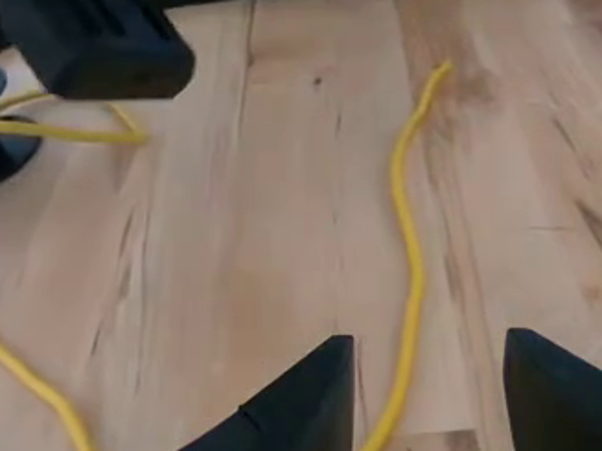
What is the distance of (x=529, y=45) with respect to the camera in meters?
0.315

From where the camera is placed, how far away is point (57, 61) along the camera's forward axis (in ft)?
0.574

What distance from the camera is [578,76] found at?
288 millimetres

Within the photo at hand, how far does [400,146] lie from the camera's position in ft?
0.893

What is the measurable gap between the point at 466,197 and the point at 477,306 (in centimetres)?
5.6

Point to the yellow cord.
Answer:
(411, 267)

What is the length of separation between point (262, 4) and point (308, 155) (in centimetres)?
16.5

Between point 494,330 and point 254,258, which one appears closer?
point 494,330

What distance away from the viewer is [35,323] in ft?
0.796

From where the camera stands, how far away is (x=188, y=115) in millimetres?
326

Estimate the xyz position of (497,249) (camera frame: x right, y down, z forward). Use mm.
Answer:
(76, 9, 222)

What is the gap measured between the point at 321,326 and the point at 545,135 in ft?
0.453

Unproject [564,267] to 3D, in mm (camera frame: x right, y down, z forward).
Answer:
(97, 16, 209)

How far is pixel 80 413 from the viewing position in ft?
0.687

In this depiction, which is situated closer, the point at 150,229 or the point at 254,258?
the point at 254,258

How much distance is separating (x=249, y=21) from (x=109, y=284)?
0.694 feet

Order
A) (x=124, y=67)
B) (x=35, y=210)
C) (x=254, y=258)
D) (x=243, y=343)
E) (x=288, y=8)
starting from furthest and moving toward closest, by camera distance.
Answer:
(x=288, y=8) > (x=35, y=210) > (x=254, y=258) > (x=243, y=343) > (x=124, y=67)

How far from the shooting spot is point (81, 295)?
0.248 metres
